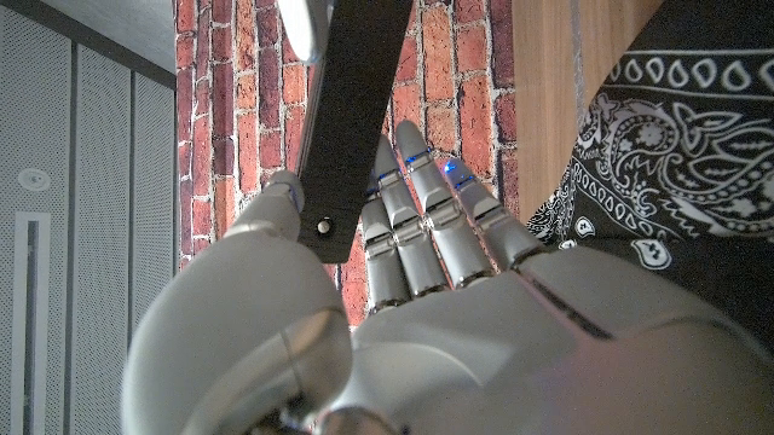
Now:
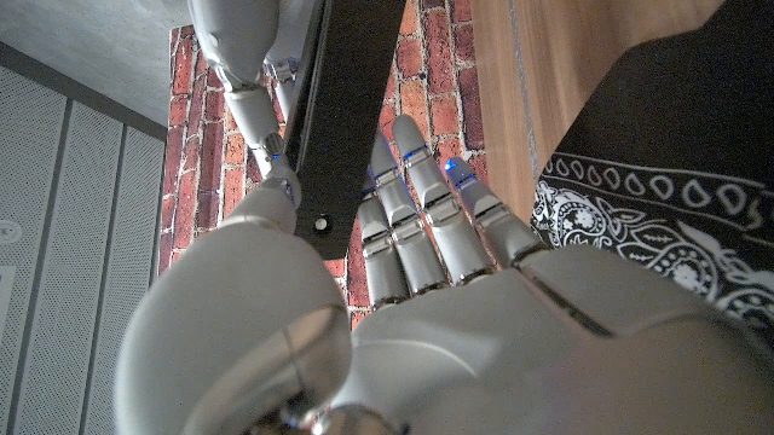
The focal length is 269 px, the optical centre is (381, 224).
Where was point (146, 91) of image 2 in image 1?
[150, 32]
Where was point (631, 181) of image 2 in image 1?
[733, 72]
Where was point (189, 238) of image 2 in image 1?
[207, 185]
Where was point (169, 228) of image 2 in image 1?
[188, 176]
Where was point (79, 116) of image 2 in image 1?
[86, 60]
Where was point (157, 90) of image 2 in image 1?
[161, 30]
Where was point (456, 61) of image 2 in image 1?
out of view
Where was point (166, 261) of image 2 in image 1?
[187, 208]
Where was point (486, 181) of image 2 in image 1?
[514, 123]
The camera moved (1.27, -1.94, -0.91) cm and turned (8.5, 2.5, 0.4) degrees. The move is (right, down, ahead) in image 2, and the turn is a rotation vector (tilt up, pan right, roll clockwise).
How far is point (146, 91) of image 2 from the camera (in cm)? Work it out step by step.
In image 1: (150, 32)
Lens distortion: small, but non-square pixels can throw off triangulation
Depth ≈ 119.2 cm
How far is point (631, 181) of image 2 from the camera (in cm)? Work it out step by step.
In image 1: (733, 72)
Lens distortion: small, but non-square pixels can throw off triangulation
Depth ≈ 12.2 cm
